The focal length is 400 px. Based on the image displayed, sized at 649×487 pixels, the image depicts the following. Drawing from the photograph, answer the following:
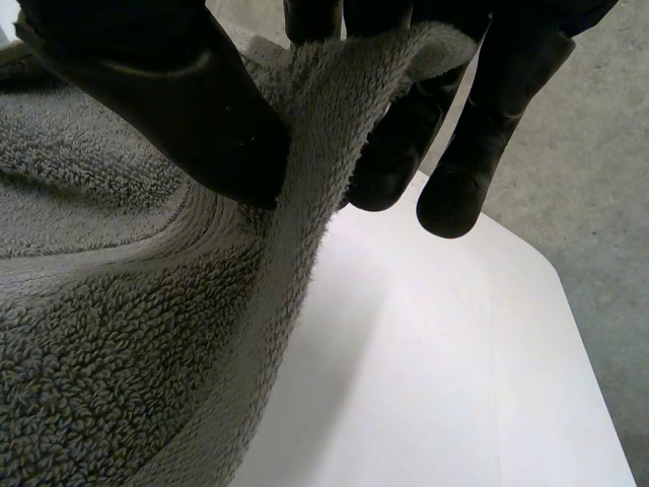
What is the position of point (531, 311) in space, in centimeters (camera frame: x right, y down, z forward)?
(22.6, 7.7, 42.5)

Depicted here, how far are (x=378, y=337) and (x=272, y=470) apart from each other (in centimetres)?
12.1

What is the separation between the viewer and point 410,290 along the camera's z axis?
0.334m

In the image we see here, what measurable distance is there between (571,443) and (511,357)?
7.1 cm

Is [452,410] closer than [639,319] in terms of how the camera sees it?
Yes

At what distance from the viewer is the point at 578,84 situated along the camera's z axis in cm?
51.1

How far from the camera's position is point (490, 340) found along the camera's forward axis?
0.338 metres

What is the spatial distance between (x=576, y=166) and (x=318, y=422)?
538 millimetres

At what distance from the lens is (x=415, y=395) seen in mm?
246

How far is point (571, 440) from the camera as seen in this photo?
297 mm

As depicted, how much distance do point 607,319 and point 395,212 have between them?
0.439m

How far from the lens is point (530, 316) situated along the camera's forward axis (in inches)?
16.39

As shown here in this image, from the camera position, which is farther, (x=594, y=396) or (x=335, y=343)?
(x=594, y=396)

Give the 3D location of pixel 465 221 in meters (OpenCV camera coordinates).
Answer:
(0.042, -0.005, 0.116)

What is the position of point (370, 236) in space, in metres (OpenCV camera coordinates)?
(0.046, -0.003, 0.371)

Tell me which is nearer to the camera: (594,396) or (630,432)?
(594,396)

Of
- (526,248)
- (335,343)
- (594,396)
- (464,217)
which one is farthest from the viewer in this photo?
(526,248)

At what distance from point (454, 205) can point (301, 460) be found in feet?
0.442

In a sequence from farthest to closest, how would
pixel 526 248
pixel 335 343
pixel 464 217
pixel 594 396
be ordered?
pixel 526 248
pixel 594 396
pixel 335 343
pixel 464 217

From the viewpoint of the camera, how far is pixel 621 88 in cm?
49.8

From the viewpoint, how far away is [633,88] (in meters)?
0.494

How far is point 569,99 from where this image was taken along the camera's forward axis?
1.711 ft

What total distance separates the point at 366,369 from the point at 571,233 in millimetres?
499
